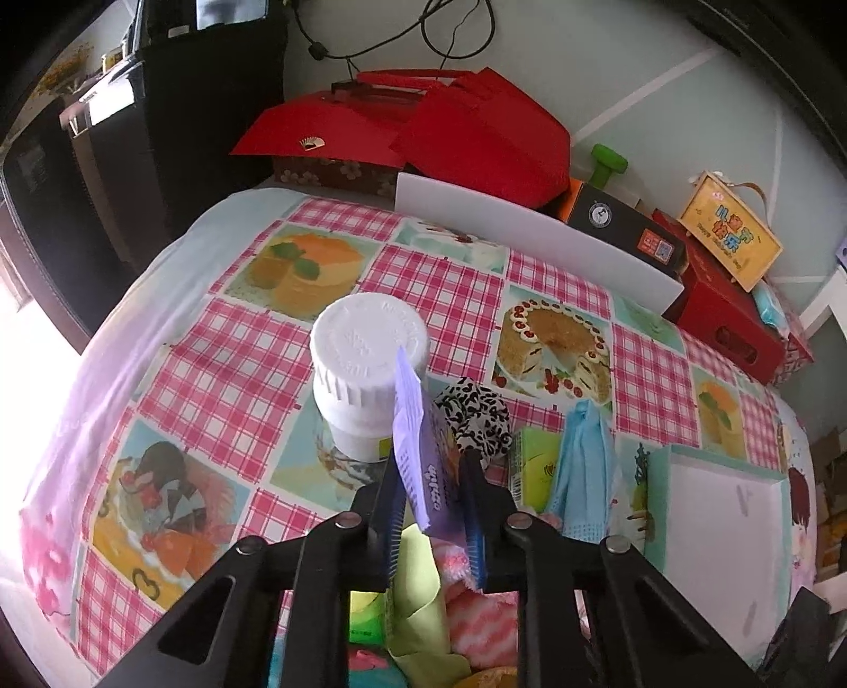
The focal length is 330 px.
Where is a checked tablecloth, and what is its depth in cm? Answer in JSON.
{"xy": [239, 365], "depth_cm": 21.8}
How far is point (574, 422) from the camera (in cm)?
18.3
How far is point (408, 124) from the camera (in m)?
0.307
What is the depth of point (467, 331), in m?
0.270
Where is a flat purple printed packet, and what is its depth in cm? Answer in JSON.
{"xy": [424, 466], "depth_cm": 9.0}
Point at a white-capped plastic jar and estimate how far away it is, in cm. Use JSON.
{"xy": [366, 371], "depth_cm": 12.4}
